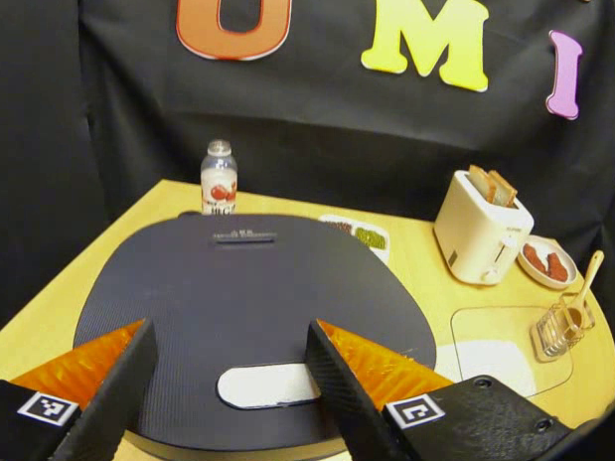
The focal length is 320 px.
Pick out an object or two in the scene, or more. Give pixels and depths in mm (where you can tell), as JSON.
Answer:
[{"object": "wooden spoon", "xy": [589, 276]}, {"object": "holder", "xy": [560, 325]}, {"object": "small dish", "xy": [370, 237]}, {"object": "small bottle", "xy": [219, 179], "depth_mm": 490}]

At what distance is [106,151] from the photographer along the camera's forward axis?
0.71 metres

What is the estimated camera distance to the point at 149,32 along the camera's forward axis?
53.0 cm

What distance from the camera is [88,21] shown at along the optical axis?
0.47m

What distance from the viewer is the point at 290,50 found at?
0.57m

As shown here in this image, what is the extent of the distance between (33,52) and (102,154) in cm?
38.4

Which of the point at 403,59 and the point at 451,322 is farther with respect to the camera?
the point at 403,59

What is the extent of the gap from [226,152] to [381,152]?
373 mm

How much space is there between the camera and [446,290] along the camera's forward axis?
49.6 cm

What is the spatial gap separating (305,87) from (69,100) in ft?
1.89

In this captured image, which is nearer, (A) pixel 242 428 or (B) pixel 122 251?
(A) pixel 242 428

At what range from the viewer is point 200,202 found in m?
0.64

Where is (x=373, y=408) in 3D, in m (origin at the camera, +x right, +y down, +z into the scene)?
(0.025, 0.068, 0.090)

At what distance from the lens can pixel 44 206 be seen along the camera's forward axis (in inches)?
23.10

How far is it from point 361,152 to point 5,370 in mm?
789

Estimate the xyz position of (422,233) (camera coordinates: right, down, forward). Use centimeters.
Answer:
(24.9, 1.3, 65.2)

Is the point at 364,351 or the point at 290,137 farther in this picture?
the point at 290,137

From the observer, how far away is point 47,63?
0.44 meters
